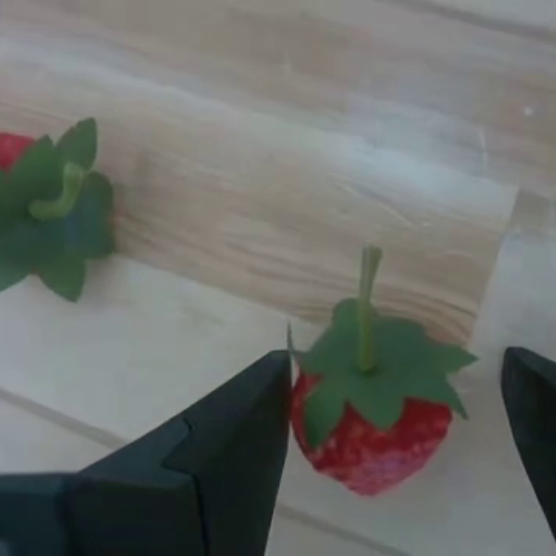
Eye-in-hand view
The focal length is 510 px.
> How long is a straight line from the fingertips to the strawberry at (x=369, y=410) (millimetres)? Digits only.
14
